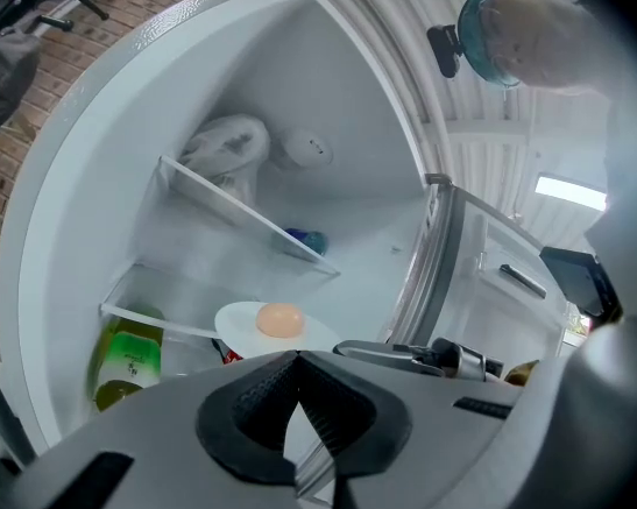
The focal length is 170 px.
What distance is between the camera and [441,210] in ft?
1.115

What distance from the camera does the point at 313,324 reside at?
21.9 cm

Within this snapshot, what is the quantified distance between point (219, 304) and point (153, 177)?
42.7cm

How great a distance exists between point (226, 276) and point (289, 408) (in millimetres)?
486

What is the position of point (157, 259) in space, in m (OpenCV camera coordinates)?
(-0.407, 0.006, 0.344)

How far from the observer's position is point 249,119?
0.854 ft

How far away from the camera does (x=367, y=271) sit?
15.19 inches

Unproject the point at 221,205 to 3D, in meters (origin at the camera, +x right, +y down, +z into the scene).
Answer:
(-0.222, -0.117, 0.367)

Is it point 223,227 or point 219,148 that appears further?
point 223,227

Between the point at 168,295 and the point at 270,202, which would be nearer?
the point at 168,295

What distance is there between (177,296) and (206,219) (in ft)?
0.765

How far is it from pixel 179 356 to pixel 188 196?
44.4 centimetres

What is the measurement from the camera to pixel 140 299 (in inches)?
12.36

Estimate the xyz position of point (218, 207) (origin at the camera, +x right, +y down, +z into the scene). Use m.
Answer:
(-0.233, -0.113, 0.369)

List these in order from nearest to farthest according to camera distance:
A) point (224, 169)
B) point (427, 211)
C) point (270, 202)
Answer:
1. point (224, 169)
2. point (427, 211)
3. point (270, 202)

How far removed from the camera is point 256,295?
1.903 feet

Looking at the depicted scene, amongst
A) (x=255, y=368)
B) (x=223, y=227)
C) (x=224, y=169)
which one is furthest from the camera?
(x=223, y=227)

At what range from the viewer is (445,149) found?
27.9cm

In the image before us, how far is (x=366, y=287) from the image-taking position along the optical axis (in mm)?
374

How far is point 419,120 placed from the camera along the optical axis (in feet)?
0.806

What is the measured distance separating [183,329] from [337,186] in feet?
1.522

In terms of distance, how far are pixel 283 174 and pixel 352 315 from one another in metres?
0.423

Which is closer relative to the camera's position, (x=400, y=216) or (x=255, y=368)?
(x=255, y=368)
